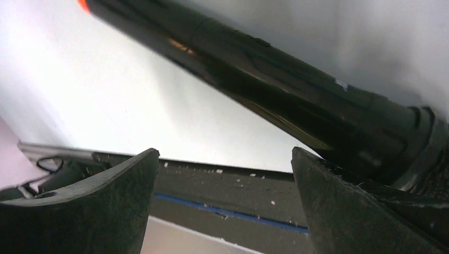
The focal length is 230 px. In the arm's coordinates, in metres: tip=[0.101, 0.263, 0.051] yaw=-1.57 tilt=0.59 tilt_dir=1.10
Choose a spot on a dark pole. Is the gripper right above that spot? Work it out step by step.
Dark pole: at (379, 137)
Where the gripper would land: (250, 125)
Error right in the image ≈ 0.076 m
Error up in the image ≈ 0.037 m (measured in the arm's xy plane; from this camera angle, the point appears below the landing spot)
Image right, in the arm's axes = (cos(yaw), sin(yaw)) = (cos(-1.57), sin(-1.57)) = (0.001, -1.000)
Image up, in the arm's axes = (-sin(yaw), cos(yaw)) = (1.000, 0.001)
Move = error right × image right + error up × image up = 0.076 × (0.001, -1.000) + 0.037 × (1.000, 0.001) = (0.037, -0.076) m
Goal = tip + move = (0.101, 0.263) + (0.037, -0.076) = (0.138, 0.187) m
Length of the move = √(0.037² + (-0.076)²) = 0.085 m
Lined up (within 0.02 m)? 0.085 ≥ 0.02, so no
